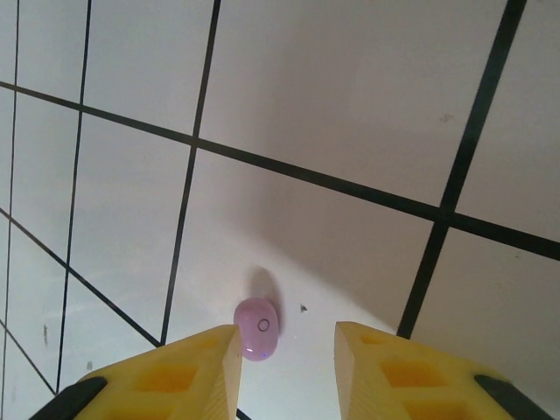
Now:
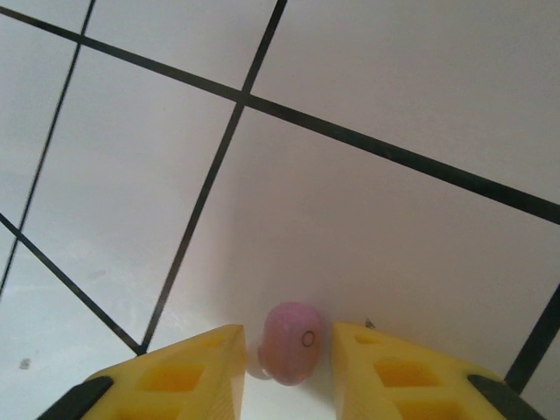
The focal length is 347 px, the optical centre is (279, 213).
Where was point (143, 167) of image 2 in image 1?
[138, 205]
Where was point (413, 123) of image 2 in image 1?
[309, 148]
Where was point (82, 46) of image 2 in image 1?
[83, 113]
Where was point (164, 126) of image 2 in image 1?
[147, 170]
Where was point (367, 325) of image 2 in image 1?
[301, 309]
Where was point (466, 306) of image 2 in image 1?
[363, 287]
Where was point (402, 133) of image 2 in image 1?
[303, 156]
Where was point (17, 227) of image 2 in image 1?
[65, 260]
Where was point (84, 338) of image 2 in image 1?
[123, 341]
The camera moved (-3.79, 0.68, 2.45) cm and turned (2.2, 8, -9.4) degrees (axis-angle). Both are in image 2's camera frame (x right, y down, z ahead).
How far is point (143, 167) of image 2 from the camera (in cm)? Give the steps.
Match in image 1: (138, 205)
Lens distortion: small
Corrected for the turn = (138, 205) rotated by (-2.2, -8, 9.4) degrees = (81, 190)
Disparity in x = 81 - 143 = -62 px
Pixels from centre = 81 - 279 = -198 px
Depth = (focal length * move right - pixels from centre * move ahead) / disparity = (347 * (-3.79) - (-198) * 2.45) / (-62) = (-1315.13 - (-485.1)) / (-62) = -830.03 / (-62) = 13.4 cm
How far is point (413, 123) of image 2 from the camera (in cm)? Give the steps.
Match in image 1: (309, 148)
Lens distortion: small
Corrected for the turn = (309, 148) rotated by (-2.2, -8, 9.4) degrees = (270, 164)
Disparity in x = 270 - 413 = -143 px
Pixels from centre = 270 - 279 = -9 px
Depth = (focal length * move right - pixels from centre * move ahead) / disparity = (347 * (-3.79) - (-9) * 2.45) / (-143) = (-1315.13 - (-22.05)) / (-143) = -1293.08 / (-143) = 9.0 cm
